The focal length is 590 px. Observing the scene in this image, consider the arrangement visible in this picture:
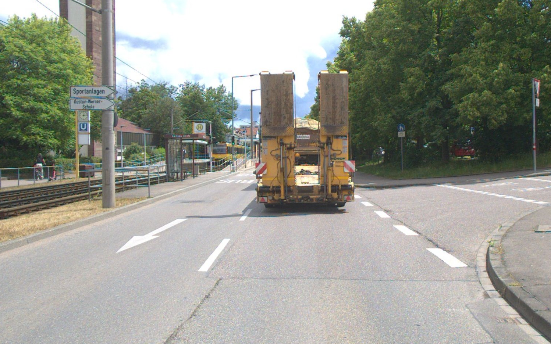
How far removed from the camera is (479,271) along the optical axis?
7.69m

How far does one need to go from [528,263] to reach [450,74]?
24381 millimetres

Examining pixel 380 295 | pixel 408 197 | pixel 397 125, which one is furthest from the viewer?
pixel 397 125

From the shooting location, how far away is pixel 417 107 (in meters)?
32.2

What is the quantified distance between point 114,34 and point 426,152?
46.1 m

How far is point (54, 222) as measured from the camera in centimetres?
1320

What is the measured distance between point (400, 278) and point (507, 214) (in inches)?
254

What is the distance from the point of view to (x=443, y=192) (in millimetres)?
19904

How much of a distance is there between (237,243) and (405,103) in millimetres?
24128

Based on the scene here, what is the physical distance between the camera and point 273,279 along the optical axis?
7.45m

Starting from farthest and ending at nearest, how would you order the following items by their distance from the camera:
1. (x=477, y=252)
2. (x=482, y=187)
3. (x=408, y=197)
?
(x=482, y=187)
(x=408, y=197)
(x=477, y=252)

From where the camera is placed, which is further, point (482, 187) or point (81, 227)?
point (482, 187)

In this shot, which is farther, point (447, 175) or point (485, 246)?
point (447, 175)

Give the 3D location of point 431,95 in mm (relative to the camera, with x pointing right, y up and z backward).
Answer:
(8471, 3995, -31834)

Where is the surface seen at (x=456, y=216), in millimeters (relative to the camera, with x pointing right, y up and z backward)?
(4081, -954, -13211)

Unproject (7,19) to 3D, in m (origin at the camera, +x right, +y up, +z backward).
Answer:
(-22.26, 12.12, -50.43)

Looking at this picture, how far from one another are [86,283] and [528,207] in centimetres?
1020

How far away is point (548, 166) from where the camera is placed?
26.3m

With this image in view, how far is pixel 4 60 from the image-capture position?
4005 centimetres

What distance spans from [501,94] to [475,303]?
22.1 meters

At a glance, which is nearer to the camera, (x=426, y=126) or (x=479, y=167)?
(x=479, y=167)

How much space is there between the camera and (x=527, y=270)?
7.06m

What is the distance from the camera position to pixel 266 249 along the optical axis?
955cm
